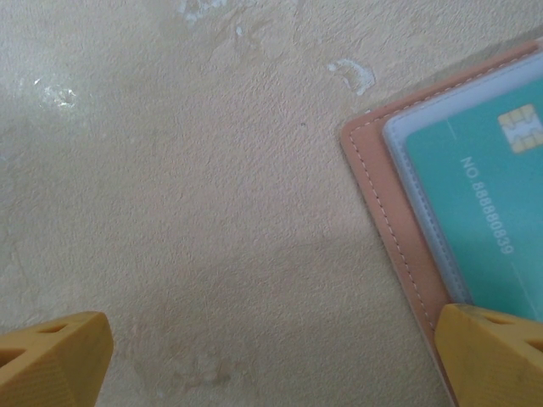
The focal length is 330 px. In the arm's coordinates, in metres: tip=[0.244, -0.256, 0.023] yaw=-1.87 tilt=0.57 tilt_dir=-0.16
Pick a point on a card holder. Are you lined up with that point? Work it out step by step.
Card holder: at (362, 140)
Going straight down, the gripper lands at: (273, 315)
Gap right in the picture ≈ 0.028 m
Gap up in the picture ≈ 0.054 m
Picture right, in the arm's axes = (cos(yaw), sin(yaw)) = (cos(-1.87), sin(-1.87)) = (-0.295, -0.956)
Picture up, in the arm's axes = (-sin(yaw), cos(yaw)) = (0.956, -0.295)
Move = gap right × picture right + gap up × picture up = 0.028 × (-0.295, -0.956) + 0.054 × (0.956, -0.295) = (0.043, -0.043) m
Target = tip + move = (0.244, -0.256) + (0.043, -0.043) = (0.287, -0.299) m
Distance to move = √(0.043² + (-0.043)²) = 0.061 m
Lined up (within 0.02 m)? 0.061 ≥ 0.02, so no
